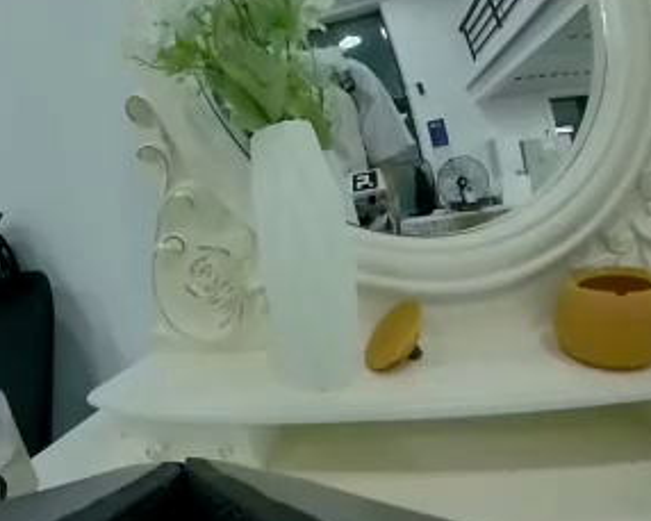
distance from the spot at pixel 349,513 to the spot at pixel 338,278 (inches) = 7.4
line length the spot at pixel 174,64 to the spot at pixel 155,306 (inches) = 10.7
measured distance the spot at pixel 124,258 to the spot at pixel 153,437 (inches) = 12.7
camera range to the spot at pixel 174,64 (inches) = 9.6
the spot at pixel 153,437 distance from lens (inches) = 10.7
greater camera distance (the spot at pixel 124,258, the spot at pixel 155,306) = spot at pixel 124,258
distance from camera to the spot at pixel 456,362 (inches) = 11.6
